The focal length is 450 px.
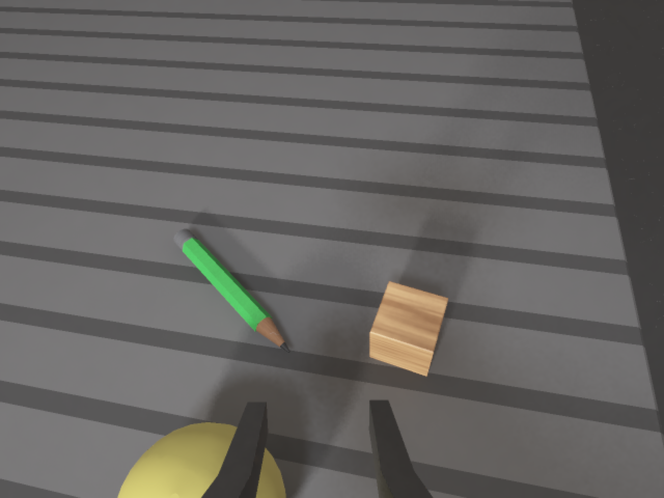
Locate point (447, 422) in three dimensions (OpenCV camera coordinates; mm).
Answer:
(50, 74, 194)

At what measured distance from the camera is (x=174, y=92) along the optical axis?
35.0 cm

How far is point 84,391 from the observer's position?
0.701ft

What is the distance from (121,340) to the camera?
22.8cm

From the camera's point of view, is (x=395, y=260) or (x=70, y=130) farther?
(x=70, y=130)

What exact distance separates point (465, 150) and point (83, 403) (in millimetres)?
254

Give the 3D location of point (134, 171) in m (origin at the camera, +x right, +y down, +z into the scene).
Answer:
(-0.131, -0.051, 0.301)

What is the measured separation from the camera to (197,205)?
10.97 inches

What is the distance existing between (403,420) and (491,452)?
3.7 centimetres

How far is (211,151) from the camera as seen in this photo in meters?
0.307

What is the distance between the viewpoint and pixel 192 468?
5.46 inches

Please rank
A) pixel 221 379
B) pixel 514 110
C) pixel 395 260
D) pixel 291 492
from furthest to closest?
pixel 514 110, pixel 395 260, pixel 221 379, pixel 291 492

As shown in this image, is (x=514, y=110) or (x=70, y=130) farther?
(x=70, y=130)

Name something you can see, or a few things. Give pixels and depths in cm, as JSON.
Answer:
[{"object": "cube", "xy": [407, 327], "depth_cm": 19.2}, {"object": "pencil", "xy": [229, 287], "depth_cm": 23.0}]

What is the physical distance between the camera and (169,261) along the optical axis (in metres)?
0.255

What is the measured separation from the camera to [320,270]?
0.245m

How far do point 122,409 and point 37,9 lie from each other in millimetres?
438

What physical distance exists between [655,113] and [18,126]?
1.572 metres
